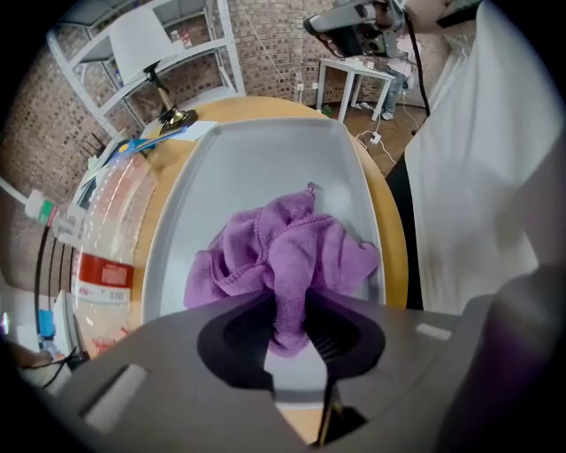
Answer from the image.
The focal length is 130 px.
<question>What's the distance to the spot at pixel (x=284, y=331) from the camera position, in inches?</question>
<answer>Depth: 3.1 in.</answer>
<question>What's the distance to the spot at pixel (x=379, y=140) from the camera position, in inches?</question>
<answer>Maybe 52.6 in.</answer>
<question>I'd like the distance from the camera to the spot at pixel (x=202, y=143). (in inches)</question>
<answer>Close to 7.8 in.</answer>
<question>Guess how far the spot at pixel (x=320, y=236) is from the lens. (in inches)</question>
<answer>I'd say 4.2 in.</answer>
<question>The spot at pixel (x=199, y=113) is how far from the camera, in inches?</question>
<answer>12.9 in from the camera.</answer>
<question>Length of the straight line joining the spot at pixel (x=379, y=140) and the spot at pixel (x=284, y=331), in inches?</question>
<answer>The distance is about 81.5 in.</answer>
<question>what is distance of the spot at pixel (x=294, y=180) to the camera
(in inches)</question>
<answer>6.7 in or so.</answer>
